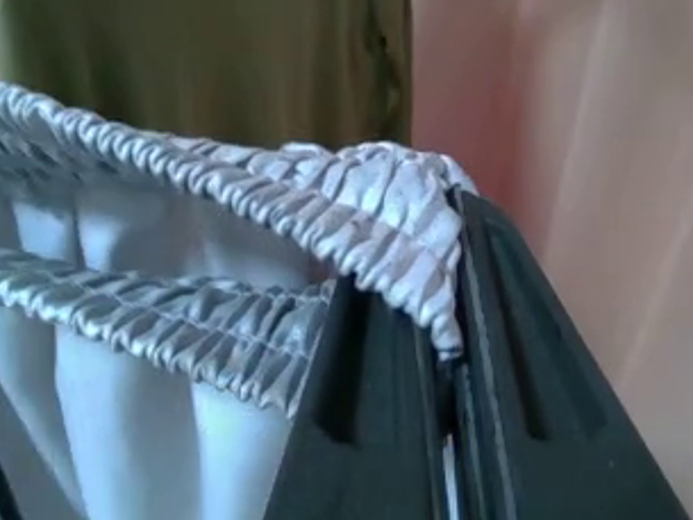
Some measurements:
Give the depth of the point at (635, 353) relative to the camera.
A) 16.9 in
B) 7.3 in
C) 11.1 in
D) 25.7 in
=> D)
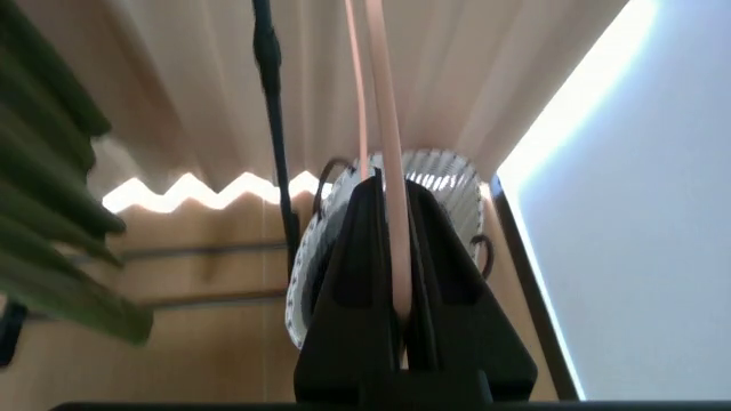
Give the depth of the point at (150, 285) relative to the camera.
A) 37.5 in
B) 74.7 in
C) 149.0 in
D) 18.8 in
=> A)
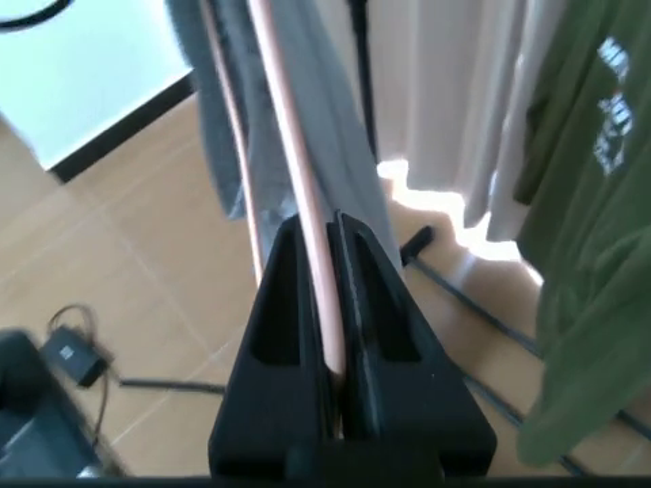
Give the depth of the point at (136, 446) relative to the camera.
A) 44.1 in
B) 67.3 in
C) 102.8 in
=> A)
